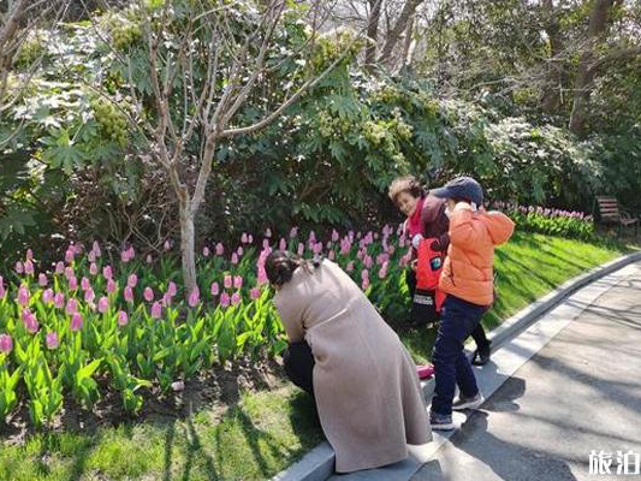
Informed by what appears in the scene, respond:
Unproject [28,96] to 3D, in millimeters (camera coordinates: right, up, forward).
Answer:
(-2220, 1092, 4947)

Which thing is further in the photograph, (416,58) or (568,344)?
(416,58)

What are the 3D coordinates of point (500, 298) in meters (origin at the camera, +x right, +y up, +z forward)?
(1.88, -0.61, 6.83)

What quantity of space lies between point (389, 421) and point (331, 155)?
3836 millimetres

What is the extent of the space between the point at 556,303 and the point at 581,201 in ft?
26.2

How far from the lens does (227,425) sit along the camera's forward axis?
3.54 meters

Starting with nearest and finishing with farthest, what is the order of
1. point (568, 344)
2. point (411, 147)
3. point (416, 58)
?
1. point (568, 344)
2. point (411, 147)
3. point (416, 58)

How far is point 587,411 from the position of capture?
4.40 m

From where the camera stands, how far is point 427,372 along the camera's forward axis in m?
4.56

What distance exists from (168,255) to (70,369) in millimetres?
2437

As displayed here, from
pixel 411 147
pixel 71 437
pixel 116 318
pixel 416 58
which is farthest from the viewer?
pixel 416 58

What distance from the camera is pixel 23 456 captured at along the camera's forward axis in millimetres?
2969

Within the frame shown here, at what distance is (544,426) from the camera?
415 centimetres

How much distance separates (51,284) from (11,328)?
1590mm

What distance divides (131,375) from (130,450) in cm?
46

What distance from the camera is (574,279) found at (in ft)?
28.2

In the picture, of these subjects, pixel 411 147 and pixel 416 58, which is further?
pixel 416 58

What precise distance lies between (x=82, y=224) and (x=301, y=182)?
246 centimetres

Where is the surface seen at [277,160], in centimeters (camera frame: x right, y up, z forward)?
(-46, 85, 697)

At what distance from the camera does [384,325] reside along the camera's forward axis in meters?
3.54

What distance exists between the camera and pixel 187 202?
4547mm

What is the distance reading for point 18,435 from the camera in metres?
3.19

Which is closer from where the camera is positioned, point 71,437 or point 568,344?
point 71,437
